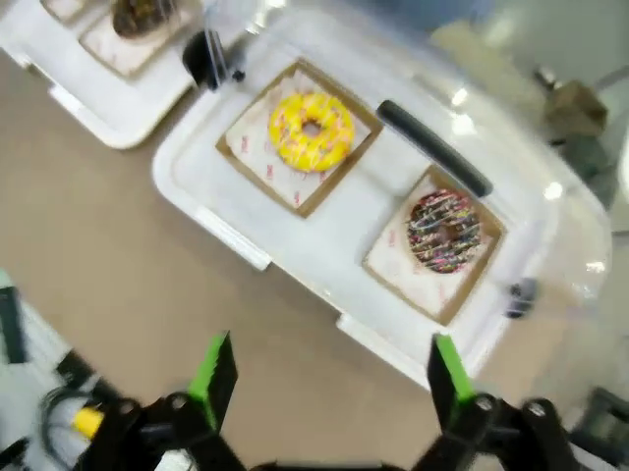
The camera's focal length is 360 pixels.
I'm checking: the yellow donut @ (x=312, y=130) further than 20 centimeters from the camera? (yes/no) yes
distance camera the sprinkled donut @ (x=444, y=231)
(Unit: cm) 38.4 centimeters
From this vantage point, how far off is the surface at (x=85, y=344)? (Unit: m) 0.378 meters
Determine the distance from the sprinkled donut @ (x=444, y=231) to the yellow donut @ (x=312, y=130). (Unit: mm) 190 millimeters
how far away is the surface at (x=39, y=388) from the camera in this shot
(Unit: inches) 19.5 inches
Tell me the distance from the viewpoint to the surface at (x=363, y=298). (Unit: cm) 40.5 centimeters
